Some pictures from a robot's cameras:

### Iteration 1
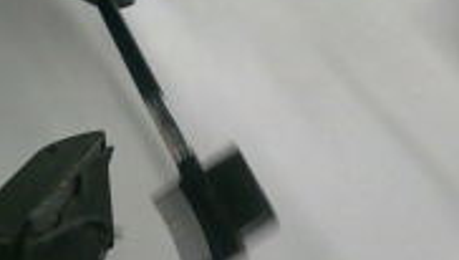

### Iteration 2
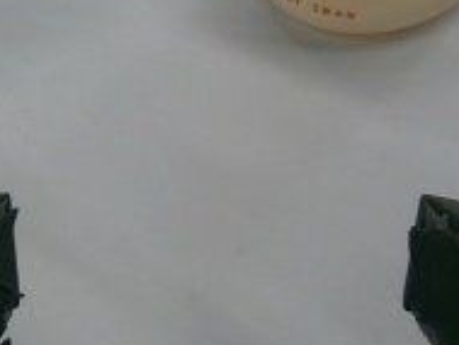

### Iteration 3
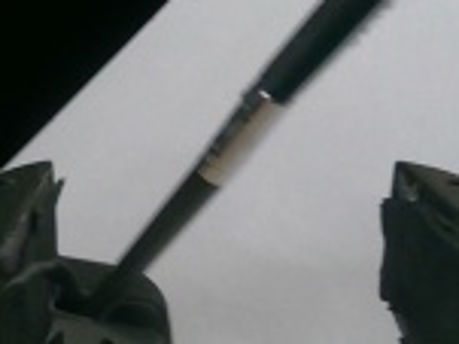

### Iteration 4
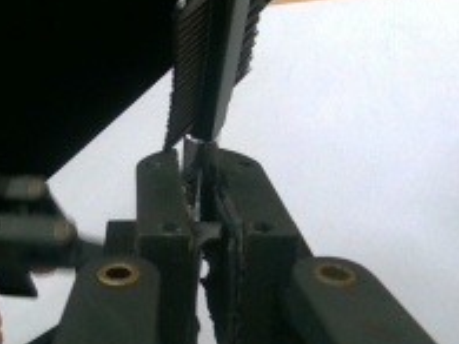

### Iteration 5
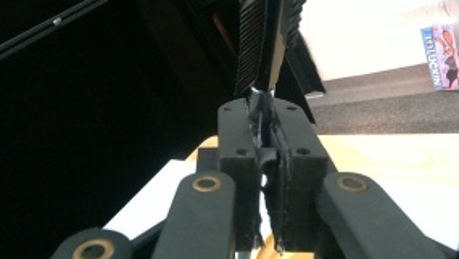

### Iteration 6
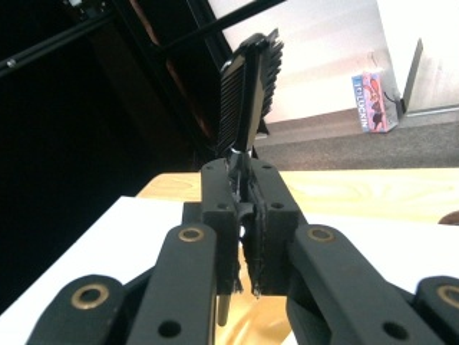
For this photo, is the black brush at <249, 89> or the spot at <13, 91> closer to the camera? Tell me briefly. The black brush at <249, 89> is in front.
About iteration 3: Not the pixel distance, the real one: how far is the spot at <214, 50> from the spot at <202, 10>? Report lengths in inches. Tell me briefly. The distance is about 2.9 in.
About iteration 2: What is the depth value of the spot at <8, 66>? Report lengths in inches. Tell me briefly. About 10.6 in.
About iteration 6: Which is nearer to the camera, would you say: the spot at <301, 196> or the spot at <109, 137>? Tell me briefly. The spot at <301, 196>.
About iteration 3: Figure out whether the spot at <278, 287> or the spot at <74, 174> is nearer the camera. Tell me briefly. I'd say the spot at <278, 287>.
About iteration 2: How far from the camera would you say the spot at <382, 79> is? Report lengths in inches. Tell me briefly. Roughly 9.0 in.
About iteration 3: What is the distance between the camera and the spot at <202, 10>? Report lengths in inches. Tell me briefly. 20.1 in, roughly.
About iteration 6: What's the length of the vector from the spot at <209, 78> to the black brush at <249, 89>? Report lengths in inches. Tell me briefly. About 50.5 in, straight-line.
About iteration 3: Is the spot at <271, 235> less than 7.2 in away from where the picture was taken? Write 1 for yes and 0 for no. 0
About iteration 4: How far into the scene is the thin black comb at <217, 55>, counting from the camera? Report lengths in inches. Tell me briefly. Estimated at 3.6 in.
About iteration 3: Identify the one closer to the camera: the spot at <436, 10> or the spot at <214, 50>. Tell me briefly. That's the spot at <436, 10>.
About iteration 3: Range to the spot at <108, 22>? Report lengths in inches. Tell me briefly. That's 48.7 in.
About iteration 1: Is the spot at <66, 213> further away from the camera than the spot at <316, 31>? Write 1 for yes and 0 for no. 0
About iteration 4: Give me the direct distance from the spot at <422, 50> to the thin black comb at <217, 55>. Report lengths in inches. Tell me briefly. It's about 12.0 in.
